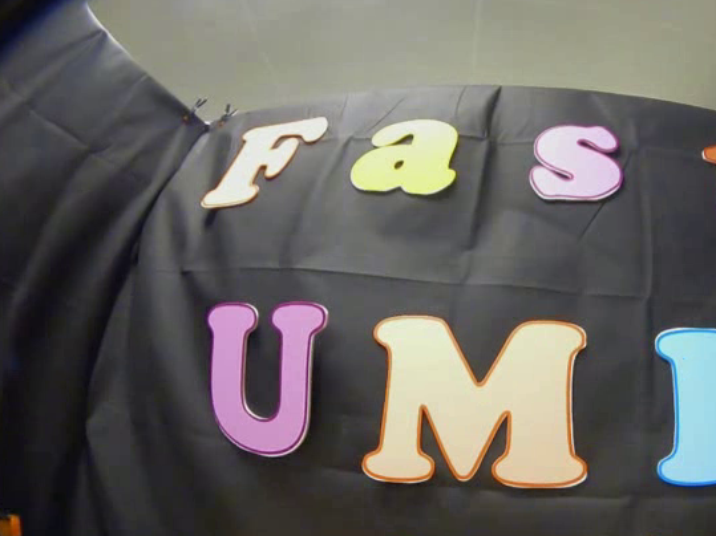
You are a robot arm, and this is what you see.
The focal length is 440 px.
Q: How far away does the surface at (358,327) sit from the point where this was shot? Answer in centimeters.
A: 75.0cm
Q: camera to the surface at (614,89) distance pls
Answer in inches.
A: 80.0in
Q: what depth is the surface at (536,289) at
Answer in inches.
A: 26.9in
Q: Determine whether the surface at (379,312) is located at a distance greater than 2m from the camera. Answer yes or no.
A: no
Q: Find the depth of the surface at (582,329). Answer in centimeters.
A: 61.7cm
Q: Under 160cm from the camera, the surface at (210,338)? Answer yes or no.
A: yes
